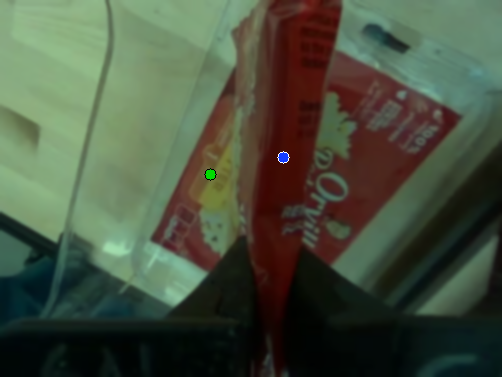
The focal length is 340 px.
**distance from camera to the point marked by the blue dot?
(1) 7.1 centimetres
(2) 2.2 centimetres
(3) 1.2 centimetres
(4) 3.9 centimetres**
1

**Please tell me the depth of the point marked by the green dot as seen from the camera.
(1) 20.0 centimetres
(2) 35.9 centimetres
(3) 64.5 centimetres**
1

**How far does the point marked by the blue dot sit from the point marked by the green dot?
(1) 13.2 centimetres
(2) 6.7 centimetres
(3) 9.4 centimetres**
1

